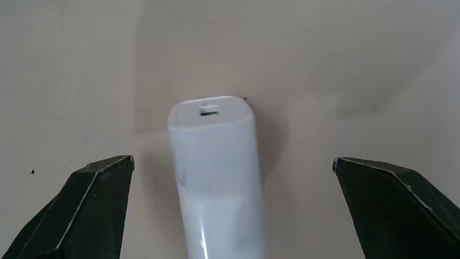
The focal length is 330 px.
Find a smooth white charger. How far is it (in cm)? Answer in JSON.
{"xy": [216, 187], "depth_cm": 9.9}
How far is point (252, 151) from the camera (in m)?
0.10
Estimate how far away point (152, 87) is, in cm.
12.0
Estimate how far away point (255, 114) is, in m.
0.12
